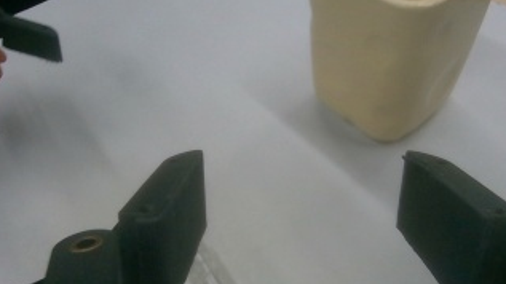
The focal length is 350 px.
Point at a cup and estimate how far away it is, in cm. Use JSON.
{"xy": [399, 8], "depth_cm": 16.1}
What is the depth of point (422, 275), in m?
0.195
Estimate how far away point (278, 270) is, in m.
0.206
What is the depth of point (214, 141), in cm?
27.0
